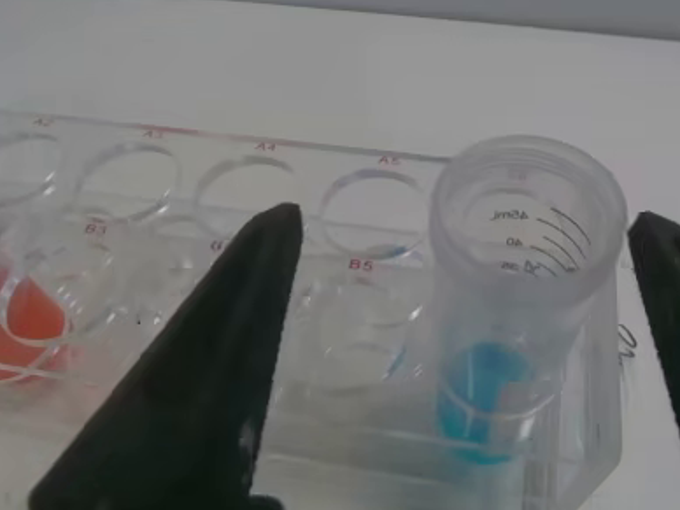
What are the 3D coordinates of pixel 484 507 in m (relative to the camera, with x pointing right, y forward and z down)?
(0.045, 0.172, 0.079)

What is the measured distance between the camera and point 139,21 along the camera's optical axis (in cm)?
35.6

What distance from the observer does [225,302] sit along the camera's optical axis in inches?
3.68

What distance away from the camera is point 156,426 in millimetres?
76

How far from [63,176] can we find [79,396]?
0.404 feet

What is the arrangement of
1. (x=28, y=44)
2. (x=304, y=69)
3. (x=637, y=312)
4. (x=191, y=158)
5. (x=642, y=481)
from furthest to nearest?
(x=28, y=44) → (x=304, y=69) → (x=191, y=158) → (x=637, y=312) → (x=642, y=481)

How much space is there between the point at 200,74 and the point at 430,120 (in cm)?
13.3

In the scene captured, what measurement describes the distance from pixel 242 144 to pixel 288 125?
24mm

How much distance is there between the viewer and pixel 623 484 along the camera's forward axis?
17.0 cm

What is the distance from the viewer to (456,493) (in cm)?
17.6

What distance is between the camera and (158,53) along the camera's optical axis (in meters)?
0.338

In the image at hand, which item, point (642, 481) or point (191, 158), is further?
point (191, 158)

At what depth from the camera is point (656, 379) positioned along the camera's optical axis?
187 mm

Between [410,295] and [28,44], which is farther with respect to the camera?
[28,44]

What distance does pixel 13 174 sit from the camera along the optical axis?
0.295 metres

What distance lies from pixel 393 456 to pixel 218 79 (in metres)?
0.225

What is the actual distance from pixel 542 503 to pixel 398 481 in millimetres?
45

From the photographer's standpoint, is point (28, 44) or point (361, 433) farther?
point (28, 44)

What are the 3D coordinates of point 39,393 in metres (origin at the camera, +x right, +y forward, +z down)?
(-0.105, 0.216, 0.049)

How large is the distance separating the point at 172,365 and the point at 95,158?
0.238 meters

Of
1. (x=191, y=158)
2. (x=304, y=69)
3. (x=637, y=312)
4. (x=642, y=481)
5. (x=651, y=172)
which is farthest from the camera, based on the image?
(x=304, y=69)

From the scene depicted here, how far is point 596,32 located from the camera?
302 mm

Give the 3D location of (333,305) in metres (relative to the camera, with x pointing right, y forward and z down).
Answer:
(-0.001, 0.210, 0.019)
